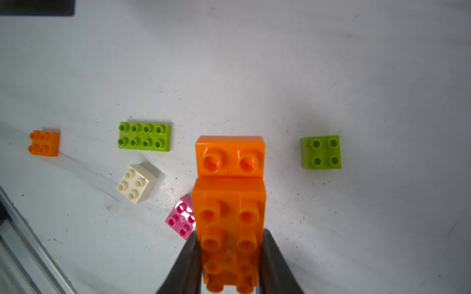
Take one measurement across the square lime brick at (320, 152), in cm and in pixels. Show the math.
True size ~ 3.1 cm
Edges: (320, 136), (321, 169)
Size in the image = sqrt((321 - 320)**2 + (169 - 136)**2) = 33 px
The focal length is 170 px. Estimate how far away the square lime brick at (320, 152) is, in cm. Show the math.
Depth = focal length * true size / size in the image = 170 * 3.1 / 33 = 16.0 cm
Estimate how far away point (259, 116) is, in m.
0.193
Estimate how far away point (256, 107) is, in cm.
19.4
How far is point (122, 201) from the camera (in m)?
0.208
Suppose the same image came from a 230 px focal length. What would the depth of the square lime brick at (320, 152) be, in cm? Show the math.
Depth = focal length * true size / size in the image = 230 * 3.1 / 33 = 21.6 cm
